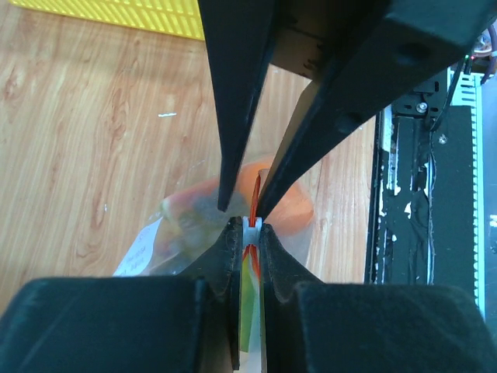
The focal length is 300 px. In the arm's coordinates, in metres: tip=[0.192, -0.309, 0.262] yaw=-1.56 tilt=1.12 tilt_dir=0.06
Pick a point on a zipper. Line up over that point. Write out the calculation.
Zipper: at (253, 208)
Going straight down, the gripper lands at: (271, 250)
Error right in the picture ≈ 0.000 m
Error up in the picture ≈ 0.009 m
Picture right, in the arm's axes = (cos(yaw), sin(yaw)) = (cos(-1.56), sin(-1.56)) = (0.011, -1.000)
Picture up, in the arm's axes = (-sin(yaw), cos(yaw)) = (1.000, 0.011)
Move = error right × picture right + error up × picture up = 0.000 × (0.011, -1.000) + 0.009 × (1.000, 0.011) = (0.009, 0.000) m
New position = tip + move = (0.192, -0.309) + (0.009, 0.000) = (0.201, -0.309) m
Distance to move = √(0.009² + 0.000²) = 0.009 m
Lined up before the move (within 0.02 m)? 0.009 < 0.02, so yes
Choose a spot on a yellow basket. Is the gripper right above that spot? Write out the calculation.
Yellow basket: at (116, 12)
Going straight down, the gripper lands at: (271, 250)
Error right in the picture ≈ -0.220 m
Error up in the picture ≈ 0.322 m
Picture right, in the arm's axes = (cos(yaw), sin(yaw)) = (cos(-1.56), sin(-1.56)) = (0.011, -1.000)
Picture up, in the arm's axes = (-sin(yaw), cos(yaw)) = (1.000, 0.011)
Move = error right × picture right + error up × picture up = -0.220 × (0.011, -1.000) + 0.322 × (1.000, 0.011) = (0.320, 0.224) m
New position = tip + move = (0.192, -0.309) + (0.320, 0.224) = (0.512, -0.085) m
Distance to move = √(0.320² + 0.224²) = 0.391 m
Lined up (within 0.02 m)? 0.391 ≥ 0.02, so no
